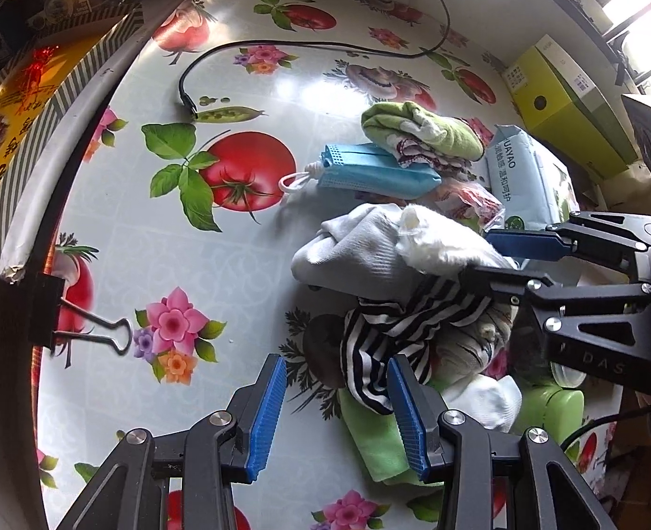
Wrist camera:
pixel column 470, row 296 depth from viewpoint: 164 millimetres
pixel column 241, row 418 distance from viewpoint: 77 millimetres
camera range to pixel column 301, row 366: 173 millimetres
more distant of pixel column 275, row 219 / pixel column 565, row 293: pixel column 275, row 219
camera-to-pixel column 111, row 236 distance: 159 millimetres
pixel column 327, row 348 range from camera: 179 millimetres
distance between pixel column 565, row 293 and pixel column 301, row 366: 152 millimetres
